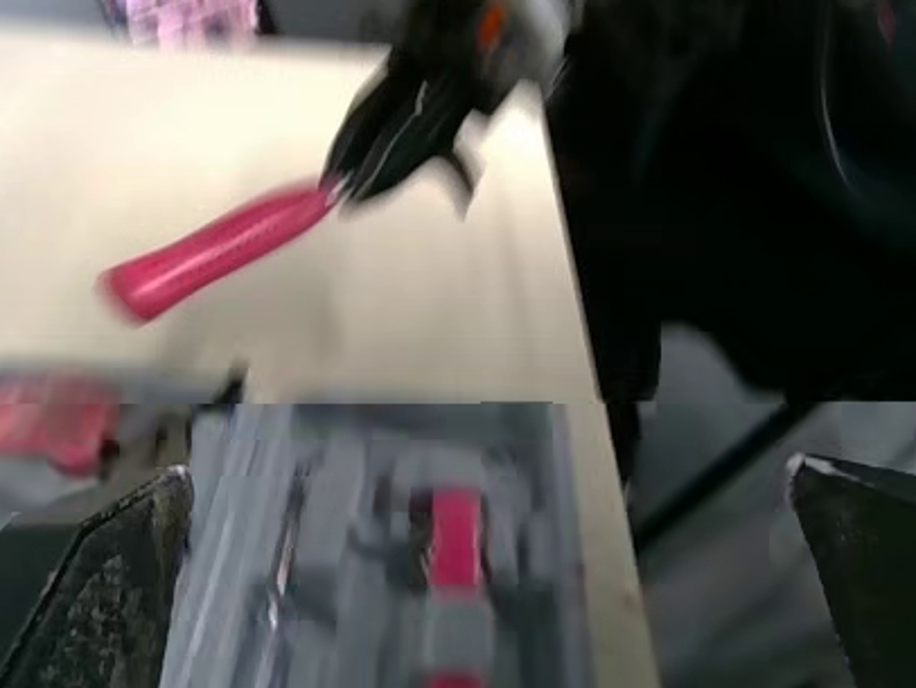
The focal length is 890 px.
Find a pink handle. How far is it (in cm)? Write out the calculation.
Location: (154, 280)
Edge pixels: (210, 224), (234, 272)
Size in the image = √((234 - 210)² + (272 - 224)²) = 54 px
True size ≈ 1.8 cm
Distance from the camera = focal length · true size / size in the image = 890 · 1.8 / 54 = 29.7 cm
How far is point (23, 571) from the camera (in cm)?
6.8
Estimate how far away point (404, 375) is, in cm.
39.5
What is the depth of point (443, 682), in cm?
26.2
